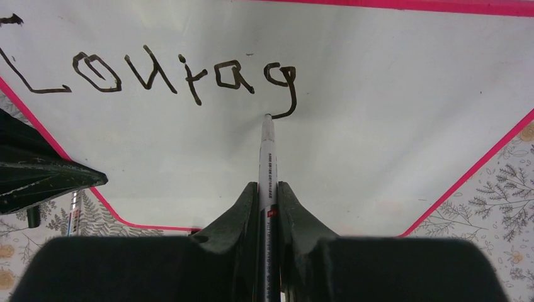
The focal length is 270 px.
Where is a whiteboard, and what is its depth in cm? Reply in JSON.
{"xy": [414, 88], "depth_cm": 16.5}
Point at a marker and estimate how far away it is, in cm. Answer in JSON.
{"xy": [267, 270], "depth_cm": 9.6}
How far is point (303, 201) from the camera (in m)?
0.272
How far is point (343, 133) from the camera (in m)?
0.196
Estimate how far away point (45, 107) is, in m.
0.187
